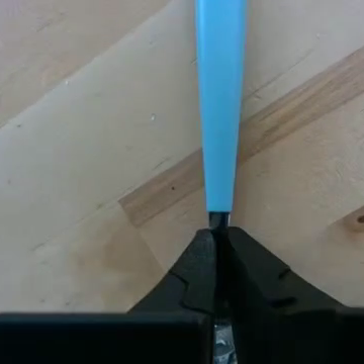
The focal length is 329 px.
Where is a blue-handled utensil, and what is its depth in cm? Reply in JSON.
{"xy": [219, 101], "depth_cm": 9.7}
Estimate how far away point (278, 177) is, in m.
0.106
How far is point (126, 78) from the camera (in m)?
0.107
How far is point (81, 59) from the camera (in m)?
0.108
